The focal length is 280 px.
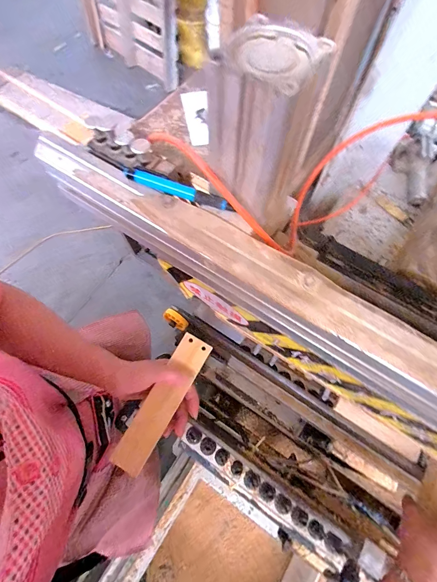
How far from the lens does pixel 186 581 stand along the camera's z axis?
106.3 centimetres

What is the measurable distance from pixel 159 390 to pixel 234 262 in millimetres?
208

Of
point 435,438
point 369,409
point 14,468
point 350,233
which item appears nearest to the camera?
point 14,468

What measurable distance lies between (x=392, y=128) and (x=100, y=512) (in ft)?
3.218

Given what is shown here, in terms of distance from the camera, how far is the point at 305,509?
470 mm

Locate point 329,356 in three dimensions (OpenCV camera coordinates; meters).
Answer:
(0.120, 0.071, 0.298)

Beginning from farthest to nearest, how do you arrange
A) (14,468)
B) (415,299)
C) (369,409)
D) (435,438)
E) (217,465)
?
(217,465) → (415,299) → (369,409) → (435,438) → (14,468)

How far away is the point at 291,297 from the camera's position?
0.244 metres

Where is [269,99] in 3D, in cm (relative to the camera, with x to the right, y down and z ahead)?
(3.2, -12.2, 17.6)

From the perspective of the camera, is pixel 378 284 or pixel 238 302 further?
pixel 378 284

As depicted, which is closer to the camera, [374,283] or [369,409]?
[369,409]

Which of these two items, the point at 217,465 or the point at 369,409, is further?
the point at 217,465

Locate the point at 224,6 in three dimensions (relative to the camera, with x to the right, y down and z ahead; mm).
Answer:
(6, -279, 271)

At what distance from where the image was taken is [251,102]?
0.597 feet

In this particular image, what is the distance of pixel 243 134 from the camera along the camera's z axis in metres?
0.207

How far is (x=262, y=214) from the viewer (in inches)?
10.98

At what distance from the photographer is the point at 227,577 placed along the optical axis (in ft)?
3.468

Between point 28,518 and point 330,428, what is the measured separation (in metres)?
0.517

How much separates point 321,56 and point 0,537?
0.380 m

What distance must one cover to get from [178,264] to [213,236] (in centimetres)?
8.9

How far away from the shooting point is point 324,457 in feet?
2.414

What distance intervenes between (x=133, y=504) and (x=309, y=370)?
0.555m

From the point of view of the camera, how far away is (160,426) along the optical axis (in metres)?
0.355
